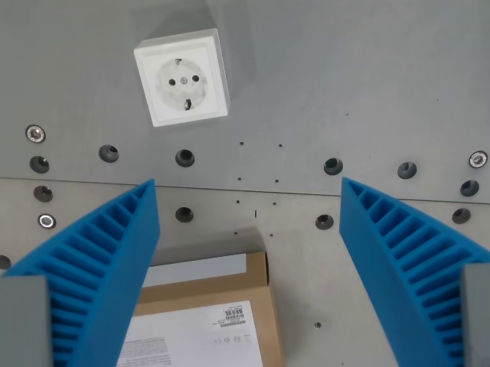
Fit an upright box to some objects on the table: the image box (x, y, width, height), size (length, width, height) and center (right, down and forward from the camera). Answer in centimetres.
- white power socket: [134, 29, 96, 98], [6.3, 6.2, 5.0], [-4.7, -8.8, 37.4] cm

